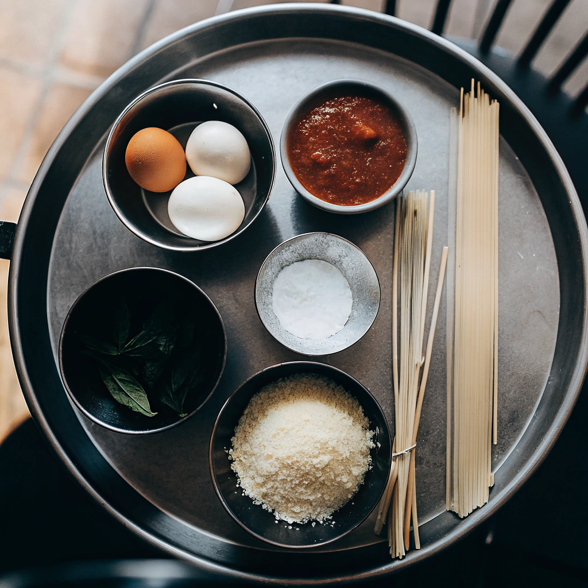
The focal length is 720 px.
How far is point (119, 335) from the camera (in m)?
0.45
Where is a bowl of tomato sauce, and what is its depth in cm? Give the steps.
Pixel: (349, 146)
Edges: (281, 154), (416, 138)
Size in pixels = sqrt((416 - 281)^2 + (154 - 138)^2) = 136 px
Real size: about 8.8 cm
Distance from the camera = focal length * real size / size in pixels = 720 * 8.8 / 136 = 46.6 cm
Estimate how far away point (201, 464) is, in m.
0.47
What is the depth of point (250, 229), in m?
0.48
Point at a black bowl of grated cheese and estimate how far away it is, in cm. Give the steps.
Pixel: (300, 455)
Edges: (270, 541), (331, 367)
Size in pixels = sqrt((331 - 270)^2 + (541 - 367)^2) = 184 px
Real size: about 11.7 cm
Distance from the camera = focal length * real size / size in pixels = 720 * 11.7 / 184 = 45.8 cm
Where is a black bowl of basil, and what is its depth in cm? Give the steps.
Pixel: (142, 349)
Edges: (74, 402), (209, 299)
Size in pixels = sqrt((209 - 74)^2 + (402 - 299)^2) = 170 px
Real size: about 10.8 cm
Distance from the camera = focal length * real size / size in pixels = 720 * 10.8 / 170 = 45.7 cm
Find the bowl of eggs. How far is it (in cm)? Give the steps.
Pixel: (188, 165)
Edges: (116, 215), (260, 115)
Size in pixels = sqrt((260 - 116)^2 + (215 - 115)^2) = 175 px
Real size: about 11.3 cm
Distance from the camera = focal length * real size / size in pixels = 720 * 11.3 / 175 = 46.5 cm
